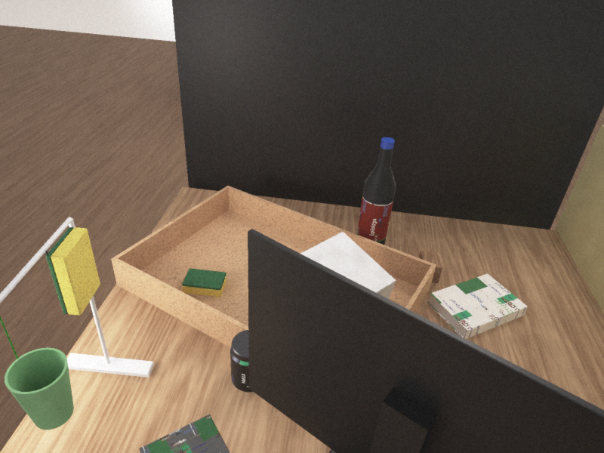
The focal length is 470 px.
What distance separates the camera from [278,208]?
1232 millimetres

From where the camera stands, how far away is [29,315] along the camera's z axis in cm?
179.0

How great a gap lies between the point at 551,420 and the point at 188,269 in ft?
2.785

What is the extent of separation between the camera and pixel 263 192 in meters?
1.499

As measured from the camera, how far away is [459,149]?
4.382 ft

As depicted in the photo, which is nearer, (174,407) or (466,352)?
(466,352)

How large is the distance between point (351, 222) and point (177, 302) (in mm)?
564

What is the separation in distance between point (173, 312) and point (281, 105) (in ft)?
2.171

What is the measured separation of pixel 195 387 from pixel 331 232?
0.503 m

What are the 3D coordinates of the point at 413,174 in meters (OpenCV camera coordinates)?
(0.331, -0.154, 1.398)

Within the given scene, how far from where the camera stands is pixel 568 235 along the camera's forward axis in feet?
4.202

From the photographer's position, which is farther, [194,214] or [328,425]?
[194,214]

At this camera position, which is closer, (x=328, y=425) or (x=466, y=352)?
(x=466, y=352)

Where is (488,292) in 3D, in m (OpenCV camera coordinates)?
(0.424, 0.151, 1.072)

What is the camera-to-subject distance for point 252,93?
1323 mm

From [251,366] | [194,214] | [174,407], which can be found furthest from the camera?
[194,214]

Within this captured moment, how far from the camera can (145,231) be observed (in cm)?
227.8

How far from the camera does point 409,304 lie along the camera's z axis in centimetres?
95.5

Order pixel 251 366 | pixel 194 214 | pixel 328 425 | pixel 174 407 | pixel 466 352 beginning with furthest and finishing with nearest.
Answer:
pixel 194 214 > pixel 174 407 > pixel 251 366 > pixel 328 425 > pixel 466 352

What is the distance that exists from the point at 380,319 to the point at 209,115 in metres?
1.029

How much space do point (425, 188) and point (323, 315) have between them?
37.23 inches

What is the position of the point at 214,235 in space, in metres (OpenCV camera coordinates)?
(-0.231, 0.023, 1.234)

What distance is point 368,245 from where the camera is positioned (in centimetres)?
113.4
